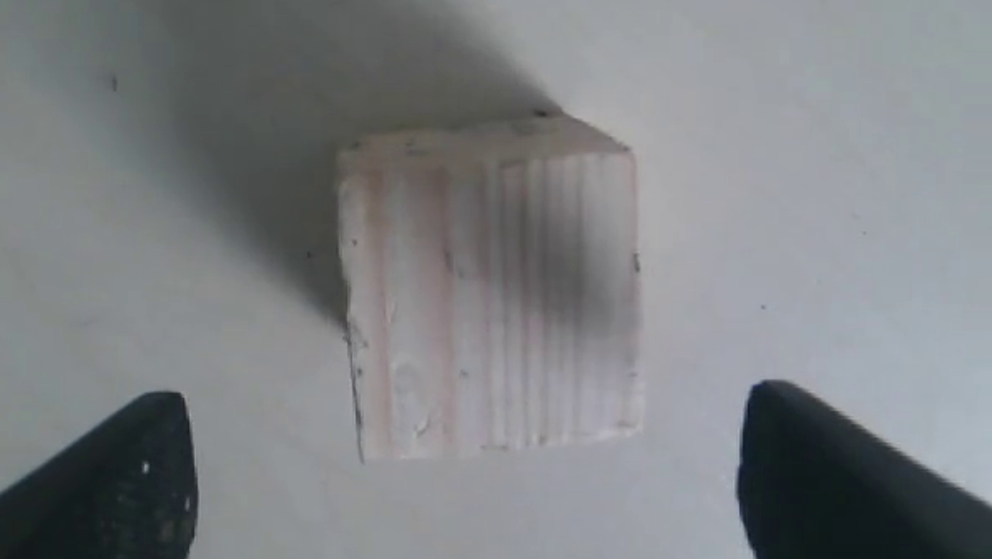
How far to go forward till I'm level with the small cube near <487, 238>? About 2.0 centimetres.
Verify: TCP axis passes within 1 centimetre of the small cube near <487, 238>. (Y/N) N
